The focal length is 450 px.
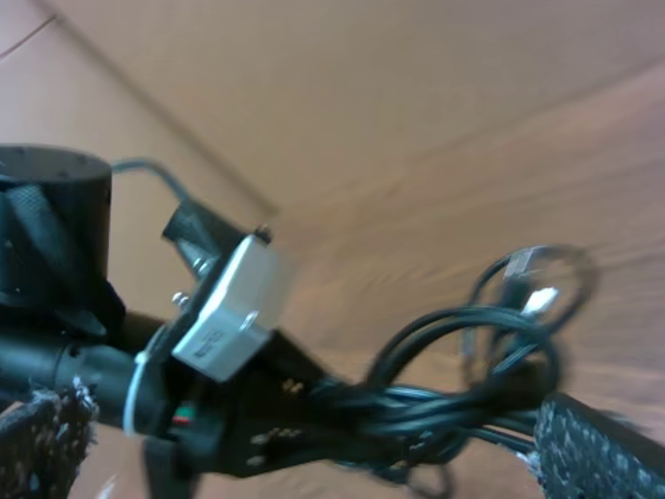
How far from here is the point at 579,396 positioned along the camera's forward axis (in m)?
0.36

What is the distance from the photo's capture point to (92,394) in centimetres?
19.7

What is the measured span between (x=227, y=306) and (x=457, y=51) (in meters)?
0.57

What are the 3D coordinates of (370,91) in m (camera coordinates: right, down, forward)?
(0.061, -0.252, 0.724)

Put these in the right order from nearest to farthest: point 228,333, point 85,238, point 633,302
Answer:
point 228,333, point 85,238, point 633,302

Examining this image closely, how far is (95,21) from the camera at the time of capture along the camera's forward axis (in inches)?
34.70

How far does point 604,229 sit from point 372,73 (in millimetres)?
413

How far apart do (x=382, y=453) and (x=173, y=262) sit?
0.89m

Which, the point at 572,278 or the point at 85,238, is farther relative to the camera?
the point at 572,278

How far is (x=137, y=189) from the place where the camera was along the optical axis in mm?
1003

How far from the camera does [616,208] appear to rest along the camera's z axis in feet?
1.43

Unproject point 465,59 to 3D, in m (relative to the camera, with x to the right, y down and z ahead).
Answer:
(0.179, -0.256, 0.613)

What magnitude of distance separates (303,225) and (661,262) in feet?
2.26

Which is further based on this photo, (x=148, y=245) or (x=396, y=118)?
(x=148, y=245)

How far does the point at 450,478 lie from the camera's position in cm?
39.0

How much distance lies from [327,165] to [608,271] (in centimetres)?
60.9

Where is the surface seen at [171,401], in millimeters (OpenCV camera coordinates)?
(-67, 63, 187)

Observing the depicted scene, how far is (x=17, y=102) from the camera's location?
89.5 centimetres

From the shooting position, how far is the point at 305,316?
738 millimetres

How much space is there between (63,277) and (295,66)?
64.1cm

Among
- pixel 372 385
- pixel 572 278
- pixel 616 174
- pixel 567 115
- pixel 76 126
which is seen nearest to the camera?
pixel 372 385

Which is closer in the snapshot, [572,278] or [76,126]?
[572,278]

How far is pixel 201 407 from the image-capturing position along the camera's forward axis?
0.19 metres
